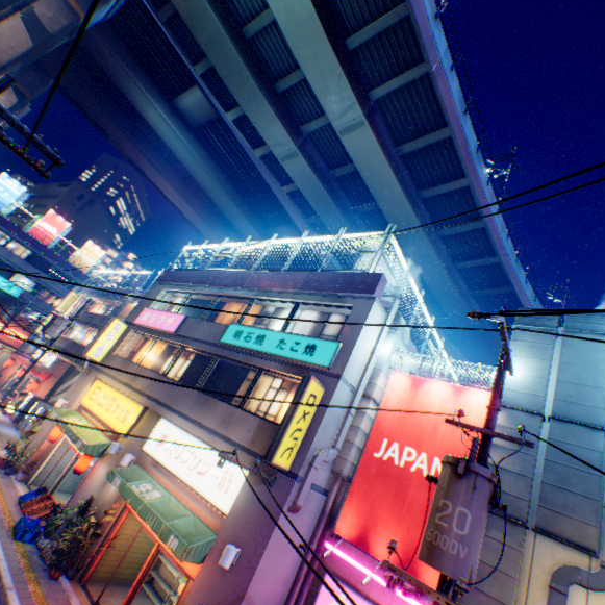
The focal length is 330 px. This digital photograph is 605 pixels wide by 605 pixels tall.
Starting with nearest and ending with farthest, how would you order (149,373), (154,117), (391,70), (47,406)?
(149,373) → (391,70) → (47,406) → (154,117)

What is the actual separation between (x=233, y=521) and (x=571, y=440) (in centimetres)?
854

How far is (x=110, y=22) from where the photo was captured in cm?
2440

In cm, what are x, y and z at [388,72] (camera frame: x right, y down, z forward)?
(456, -1203, 1764)

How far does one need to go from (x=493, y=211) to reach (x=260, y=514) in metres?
23.3

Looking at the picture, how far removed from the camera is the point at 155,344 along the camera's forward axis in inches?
717

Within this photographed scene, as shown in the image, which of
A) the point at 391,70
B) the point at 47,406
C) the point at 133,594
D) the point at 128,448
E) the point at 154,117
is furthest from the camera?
the point at 154,117

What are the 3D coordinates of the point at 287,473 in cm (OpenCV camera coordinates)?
(-38, 463, 892)

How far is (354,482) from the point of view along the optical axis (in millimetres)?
9405

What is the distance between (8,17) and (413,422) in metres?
27.6

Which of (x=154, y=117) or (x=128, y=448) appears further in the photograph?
(x=154, y=117)

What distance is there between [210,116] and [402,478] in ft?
93.6

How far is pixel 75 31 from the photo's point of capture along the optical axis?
20850 millimetres

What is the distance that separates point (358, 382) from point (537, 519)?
5331 mm

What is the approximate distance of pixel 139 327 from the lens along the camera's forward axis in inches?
751

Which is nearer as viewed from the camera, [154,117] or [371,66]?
[371,66]

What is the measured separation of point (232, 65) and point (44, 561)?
2402 cm

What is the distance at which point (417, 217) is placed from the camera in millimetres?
22564

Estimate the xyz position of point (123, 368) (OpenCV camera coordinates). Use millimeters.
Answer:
(-9074, 3362, 17122)

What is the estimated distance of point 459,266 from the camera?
25927mm

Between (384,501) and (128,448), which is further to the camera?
(128,448)

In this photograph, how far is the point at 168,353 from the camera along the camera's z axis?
17.0 metres

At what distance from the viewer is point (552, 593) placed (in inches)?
248
